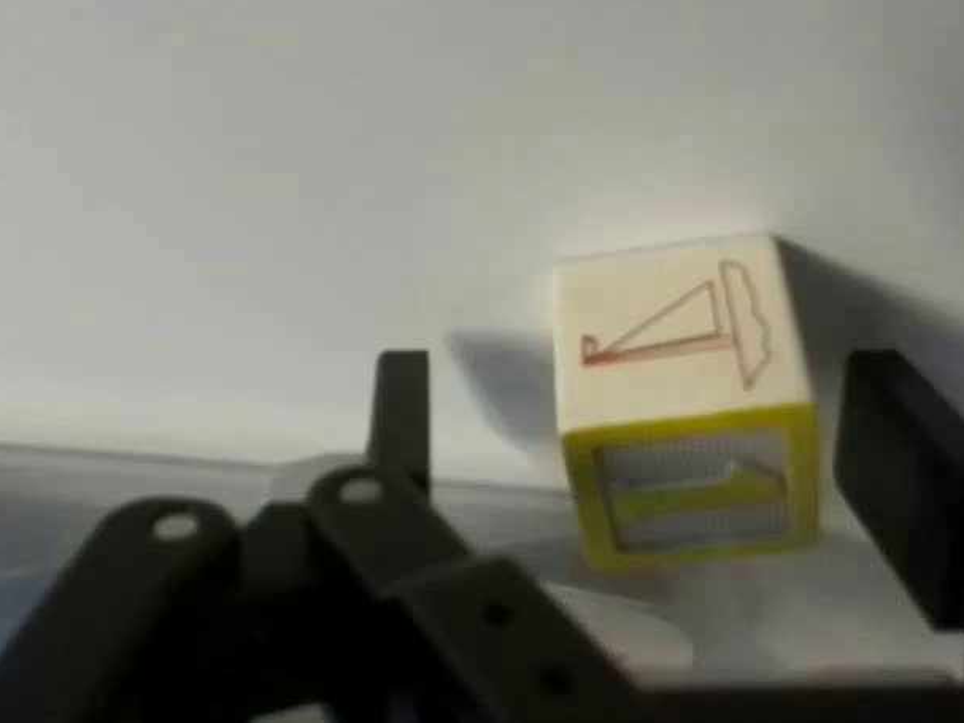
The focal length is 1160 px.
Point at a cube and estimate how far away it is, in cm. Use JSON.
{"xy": [690, 407], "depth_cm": 14.1}
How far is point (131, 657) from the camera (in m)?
0.095
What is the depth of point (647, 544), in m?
0.157
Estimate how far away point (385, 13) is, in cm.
13.7
